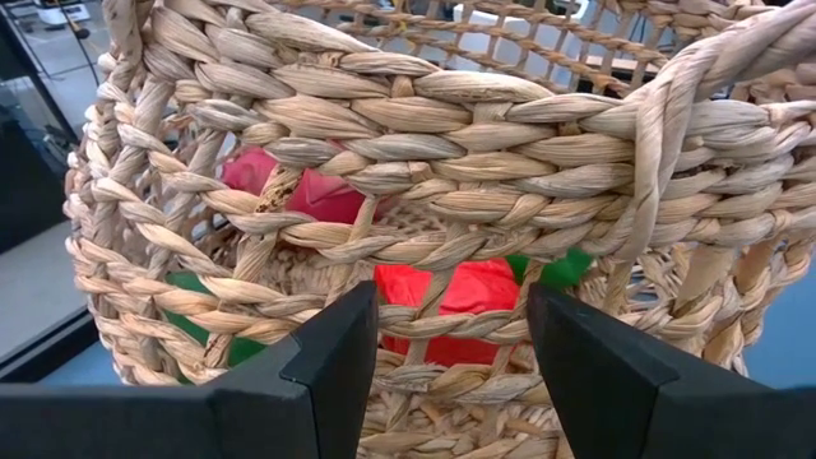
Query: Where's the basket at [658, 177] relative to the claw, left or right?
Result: right
